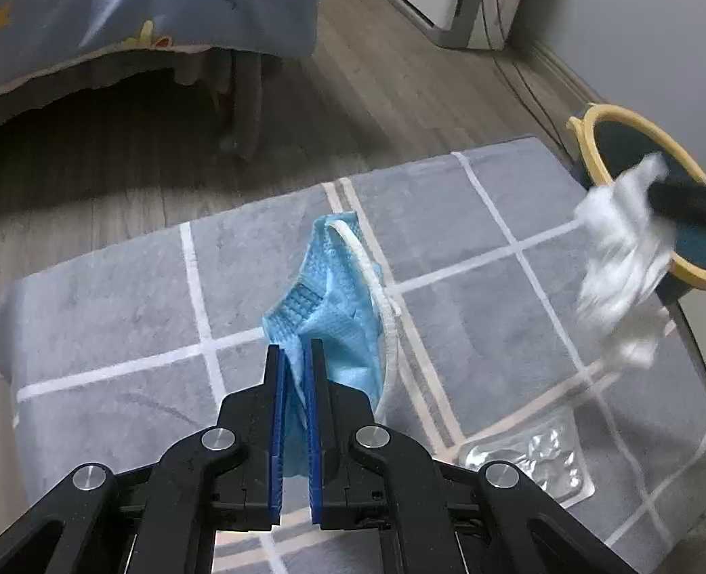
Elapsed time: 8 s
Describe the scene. A black gripper reaches over a grey rug with pale crossing lines, with a blue face mask between its jaws. An empty-looking blister pack lies on the rug, and at the right a crumpled white tissue is held near a bin with a yellow rim. Behind the rug are a wood-look floor and the edge of some furniture draped in patterned fabric.
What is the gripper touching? A light blue face mask.
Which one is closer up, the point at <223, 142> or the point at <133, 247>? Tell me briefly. Should be the point at <133, 247>.
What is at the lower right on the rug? It is a silvery blister pack.
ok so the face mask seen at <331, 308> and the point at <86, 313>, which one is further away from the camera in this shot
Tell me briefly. the point at <86, 313>
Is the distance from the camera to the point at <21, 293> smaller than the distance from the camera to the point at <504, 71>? Yes.
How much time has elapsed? 8 seconds have elapsed.
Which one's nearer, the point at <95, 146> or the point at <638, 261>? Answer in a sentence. The point at <638, 261> is closer.
